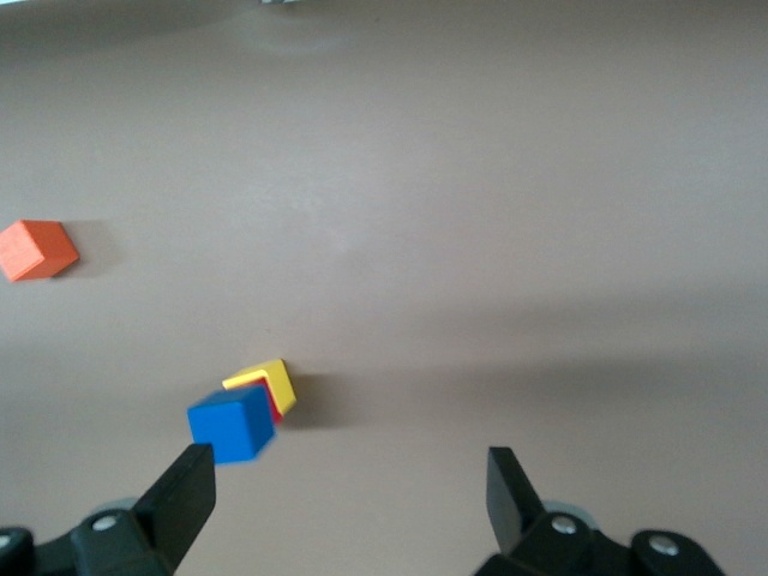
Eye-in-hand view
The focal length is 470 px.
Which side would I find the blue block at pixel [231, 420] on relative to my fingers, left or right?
Left.
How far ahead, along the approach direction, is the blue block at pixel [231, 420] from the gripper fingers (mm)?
Approx. 215 mm.
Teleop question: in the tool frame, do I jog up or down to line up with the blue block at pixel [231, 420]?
Down.
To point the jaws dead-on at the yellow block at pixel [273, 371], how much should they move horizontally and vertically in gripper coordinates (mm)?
106 mm left, then 64 mm down.
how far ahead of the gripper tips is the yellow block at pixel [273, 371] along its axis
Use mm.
Approx. 323 mm.
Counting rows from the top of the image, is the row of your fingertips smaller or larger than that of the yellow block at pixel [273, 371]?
Larger.
